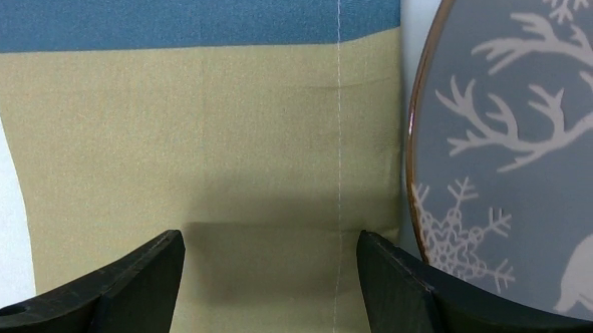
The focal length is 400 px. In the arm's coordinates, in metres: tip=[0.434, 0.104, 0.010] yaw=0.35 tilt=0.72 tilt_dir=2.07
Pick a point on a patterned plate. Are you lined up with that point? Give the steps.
Patterned plate: pixel (513, 124)
Spot straight below the gripper: (269, 238)
Error right in the image ≈ 0.079 m
Error up in the image ≈ 0.042 m
Image right, in the arm's axes = (cos(yaw), sin(yaw)) = (cos(0.35), sin(0.35)) = (0.939, 0.343)
Image up, in the arm's axes = (-sin(yaw), cos(yaw)) = (-0.343, 0.939)
Move = error right * image right + error up * image up = 0.079 * (0.939, 0.343) + 0.042 * (-0.343, 0.939) = (0.060, 0.067) m
Target = tip + move = (0.434, 0.104) + (0.060, 0.067) = (0.494, 0.171) m
Length of the move = sqrt(0.060^2 + 0.067^2) = 0.090 m
Lined up (within 0.02 m)? 0.090 >= 0.02, so no
